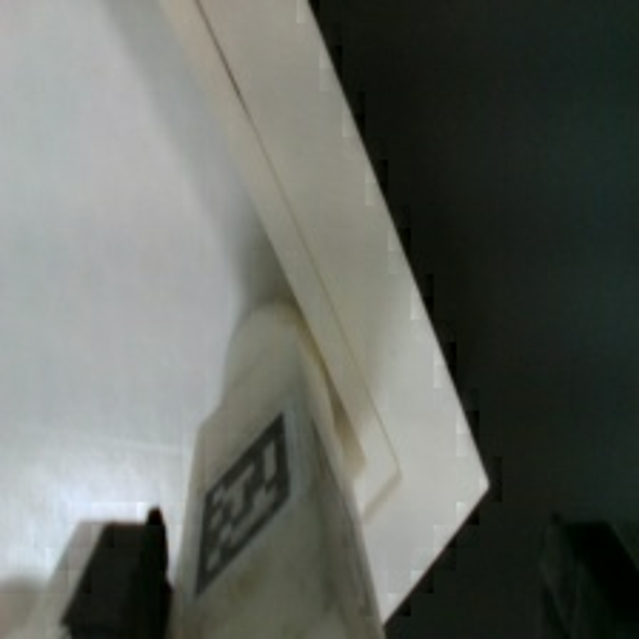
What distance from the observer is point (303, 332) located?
12.1 centimetres

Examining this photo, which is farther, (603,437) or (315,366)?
(603,437)

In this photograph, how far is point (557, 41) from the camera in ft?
0.47

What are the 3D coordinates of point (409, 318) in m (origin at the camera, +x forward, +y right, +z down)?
(0.123, 0.023, 0.001)

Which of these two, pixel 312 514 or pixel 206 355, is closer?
pixel 312 514

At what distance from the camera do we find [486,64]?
0.14 m

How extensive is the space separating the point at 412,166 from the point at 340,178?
40 millimetres

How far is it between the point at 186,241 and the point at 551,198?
120 millimetres

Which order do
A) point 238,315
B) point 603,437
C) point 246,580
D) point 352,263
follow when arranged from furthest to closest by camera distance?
point 603,437
point 238,315
point 352,263
point 246,580

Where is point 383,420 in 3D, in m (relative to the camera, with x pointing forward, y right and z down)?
(0.127, 0.017, 0.017)

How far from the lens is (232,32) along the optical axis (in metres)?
0.10

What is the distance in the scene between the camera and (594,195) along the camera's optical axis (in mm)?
155

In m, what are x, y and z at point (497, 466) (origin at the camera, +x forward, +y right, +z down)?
(0.168, 0.065, 0.032)

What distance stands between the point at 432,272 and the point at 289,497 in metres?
0.09

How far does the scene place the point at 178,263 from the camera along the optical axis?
13.6cm

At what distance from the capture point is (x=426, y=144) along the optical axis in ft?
0.47

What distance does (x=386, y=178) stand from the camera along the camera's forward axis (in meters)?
0.14

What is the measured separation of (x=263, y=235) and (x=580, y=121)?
0.11m

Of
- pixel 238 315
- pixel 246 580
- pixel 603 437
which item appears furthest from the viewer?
pixel 603 437

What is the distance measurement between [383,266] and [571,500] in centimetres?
10.9

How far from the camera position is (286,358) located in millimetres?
99
